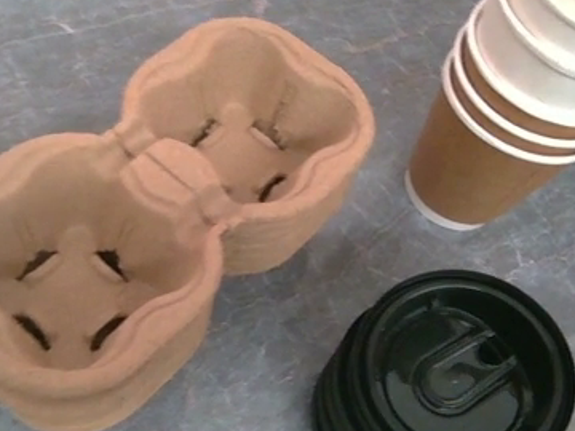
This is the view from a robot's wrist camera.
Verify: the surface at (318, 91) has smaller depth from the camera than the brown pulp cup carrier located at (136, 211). no
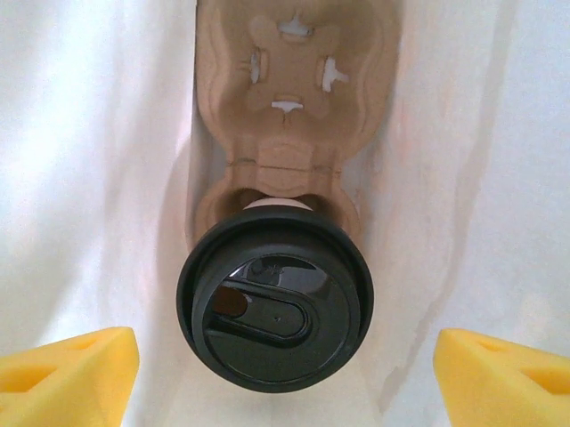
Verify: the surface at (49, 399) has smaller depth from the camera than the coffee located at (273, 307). yes
